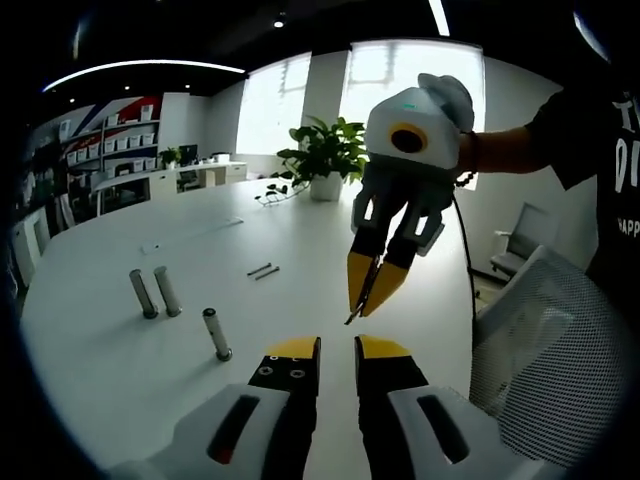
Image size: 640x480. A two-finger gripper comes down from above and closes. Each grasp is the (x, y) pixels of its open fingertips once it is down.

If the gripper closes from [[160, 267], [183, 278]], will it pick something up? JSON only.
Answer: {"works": false, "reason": "misses"}

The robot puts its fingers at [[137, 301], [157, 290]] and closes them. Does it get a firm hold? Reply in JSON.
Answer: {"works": false, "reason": "finger_hits_object"}

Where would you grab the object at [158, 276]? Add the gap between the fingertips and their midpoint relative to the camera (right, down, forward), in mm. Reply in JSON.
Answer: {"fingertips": [[152, 284], [179, 297]], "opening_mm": 60, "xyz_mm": [-210, 59, 199]}

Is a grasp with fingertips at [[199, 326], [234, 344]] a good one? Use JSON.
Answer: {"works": true}

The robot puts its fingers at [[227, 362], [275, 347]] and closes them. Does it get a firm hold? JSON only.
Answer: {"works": false, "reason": "misses"}

